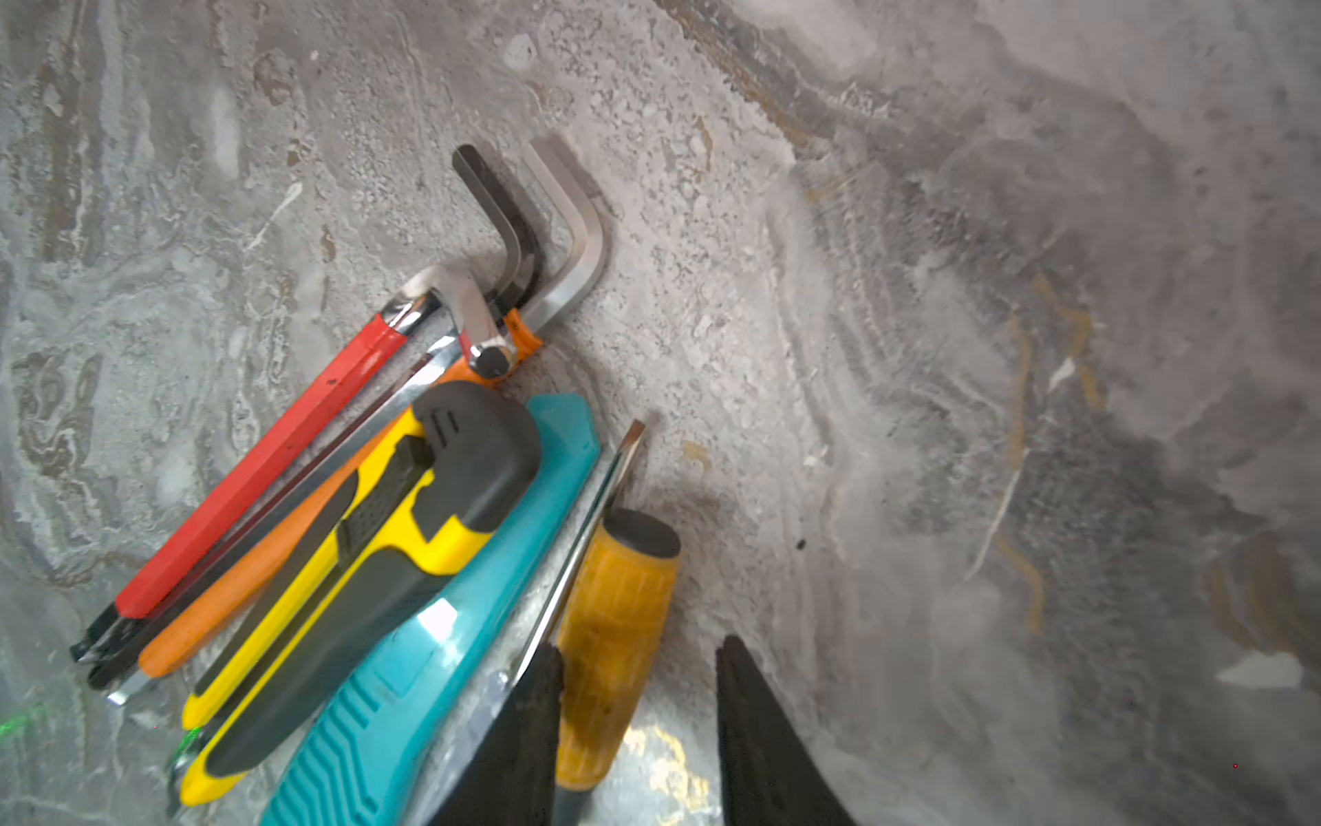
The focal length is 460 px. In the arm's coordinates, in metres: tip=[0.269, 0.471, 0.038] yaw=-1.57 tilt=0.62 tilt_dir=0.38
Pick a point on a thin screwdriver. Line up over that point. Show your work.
Thin screwdriver: at (614, 472)
Where the gripper would land: (625, 664)
Gap right in the image ≈ -0.007 m
Gap up in the image ≈ 0.037 m
Image right, in the arm's axes = (cos(yaw), sin(yaw)) = (cos(-1.57), sin(-1.57)) = (0.001, -1.000)
Image up, in the arm's axes = (-sin(yaw), cos(yaw)) = (1.000, 0.001)
Move = gap right · image right + gap up · image up = -0.007 · (0.001, -1.000) + 0.037 · (1.000, 0.001) = (0.037, 0.007) m
Goal = tip + move = (0.269, 0.471) + (0.037, 0.007) = (0.306, 0.478) m
Length of the move = √(0.037² + 0.007²) = 0.038 m
Lined up before the move (within 0.02 m)? 0.038 ≥ 0.02, so no
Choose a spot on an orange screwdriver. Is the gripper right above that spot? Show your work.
Orange screwdriver: at (614, 608)
Where the gripper would land: (625, 664)
Gap right in the image ≈ -0.002 m
Gap up in the image ≈ 0.011 m
Image right, in the arm's axes = (cos(yaw), sin(yaw)) = (cos(-1.57), sin(-1.57)) = (0.001, -1.000)
Image up, in the arm's axes = (-sin(yaw), cos(yaw)) = (1.000, 0.001)
Move = gap right · image right + gap up · image up = -0.002 · (0.001, -1.000) + 0.011 · (1.000, 0.001) = (0.011, 0.002) m
Goal = tip + move = (0.269, 0.471) + (0.011, 0.002) = (0.280, 0.473) m
Length of the move = √(0.011² + 0.002²) = 0.011 m
Lined up (within 0.02 m)? 0.011 < 0.02, so yes
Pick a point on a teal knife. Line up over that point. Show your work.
Teal knife: at (442, 644)
Where the gripper would land: (625, 664)
Gap right in the image ≈ -0.049 m
Gap up in the image ≈ -0.003 m
Image right, in the arm's axes = (cos(yaw), sin(yaw)) = (cos(-1.57), sin(-1.57)) = (0.001, -1.000)
Image up, in the arm's axes = (-sin(yaw), cos(yaw)) = (1.000, 0.001)
Move = gap right · image right + gap up · image up = -0.049 · (0.001, -1.000) + (-0.003) · (1.000, 0.001) = (-0.003, 0.049) m
Goal = tip + move = (0.269, 0.471) + (-0.003, 0.049) = (0.266, 0.520) m
Length of the move = √((-0.003)² + 0.049²) = 0.049 m
Lined up before the move (within 0.02 m)? 0.049 ≥ 0.02, so no
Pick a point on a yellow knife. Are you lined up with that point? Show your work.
Yellow knife: at (400, 544)
Where the gripper would land: (625, 664)
Gap right in the image ≈ -0.048 m
Gap up in the image ≈ 0.023 m
Image right, in the arm's axes = (cos(yaw), sin(yaw)) = (cos(-1.57), sin(-1.57)) = (0.001, -1.000)
Image up, in the arm's axes = (-sin(yaw), cos(yaw)) = (1.000, 0.001)
Move = gap right · image right + gap up · image up = -0.048 · (0.001, -1.000) + 0.023 · (1.000, 0.001) = (0.023, 0.048) m
Goal = tip + move = (0.269, 0.471) + (0.023, 0.048) = (0.292, 0.519) m
Length of the move = √(0.023² + 0.048²) = 0.053 m
Lined up (within 0.02 m)? 0.053 ≥ 0.02, so no
